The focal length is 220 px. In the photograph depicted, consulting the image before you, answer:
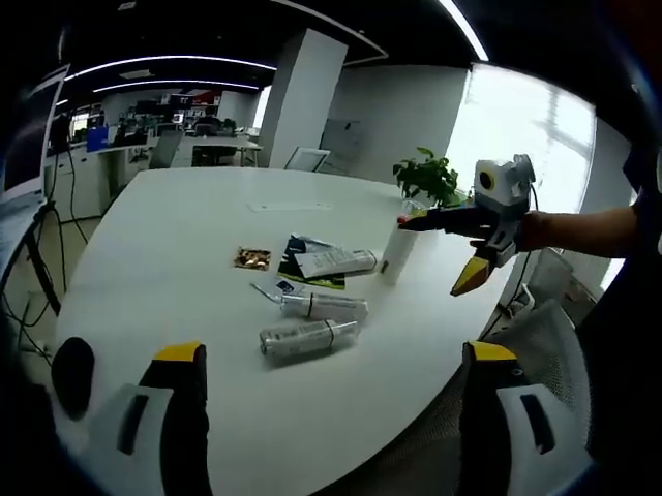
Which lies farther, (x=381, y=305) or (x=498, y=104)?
(x=498, y=104)

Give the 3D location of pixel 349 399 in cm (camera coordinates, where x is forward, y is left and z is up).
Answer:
(19.8, -1.5, -16.8)

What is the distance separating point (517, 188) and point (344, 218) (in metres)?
0.53

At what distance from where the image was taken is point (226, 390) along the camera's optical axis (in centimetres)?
16.8

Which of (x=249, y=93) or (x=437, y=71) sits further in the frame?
(x=249, y=93)

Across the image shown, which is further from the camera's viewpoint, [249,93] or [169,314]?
[249,93]

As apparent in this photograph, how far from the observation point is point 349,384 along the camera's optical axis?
0.21 metres

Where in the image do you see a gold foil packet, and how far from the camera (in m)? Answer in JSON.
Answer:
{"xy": [249, 258], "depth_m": 0.375}

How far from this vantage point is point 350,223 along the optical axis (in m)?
0.66

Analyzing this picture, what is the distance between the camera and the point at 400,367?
0.25 meters

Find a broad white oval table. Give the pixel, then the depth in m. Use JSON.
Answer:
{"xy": [154, 238], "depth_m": 0.335}

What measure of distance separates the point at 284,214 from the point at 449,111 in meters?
2.74

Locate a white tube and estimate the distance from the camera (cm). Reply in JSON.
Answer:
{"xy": [333, 262], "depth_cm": 39.9}

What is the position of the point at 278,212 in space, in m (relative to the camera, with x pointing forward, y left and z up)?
(0.600, 0.162, 0.099)

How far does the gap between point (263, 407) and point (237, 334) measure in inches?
3.97

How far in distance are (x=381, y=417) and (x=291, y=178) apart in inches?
39.86

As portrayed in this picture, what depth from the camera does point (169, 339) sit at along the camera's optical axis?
0.19 meters

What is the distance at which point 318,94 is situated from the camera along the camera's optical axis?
253.0 centimetres

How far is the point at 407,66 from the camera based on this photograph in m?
2.36

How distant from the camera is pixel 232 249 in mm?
389
